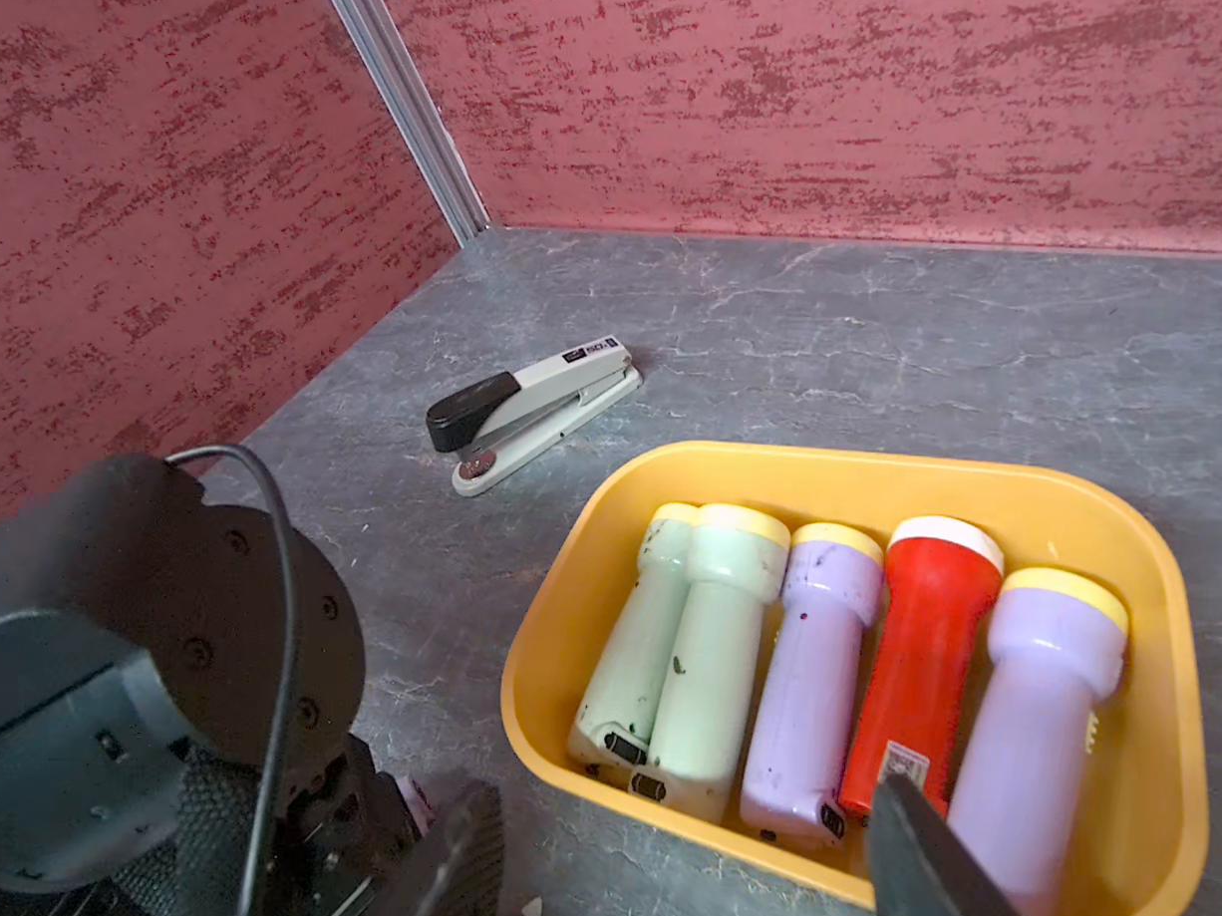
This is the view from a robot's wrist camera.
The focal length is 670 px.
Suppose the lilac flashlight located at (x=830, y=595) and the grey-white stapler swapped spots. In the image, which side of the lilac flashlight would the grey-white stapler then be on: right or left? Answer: Right.
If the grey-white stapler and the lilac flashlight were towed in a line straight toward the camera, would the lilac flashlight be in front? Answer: Yes.
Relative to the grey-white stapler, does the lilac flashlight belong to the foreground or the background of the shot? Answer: The foreground.
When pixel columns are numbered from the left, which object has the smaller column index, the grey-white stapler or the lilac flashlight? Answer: The grey-white stapler.
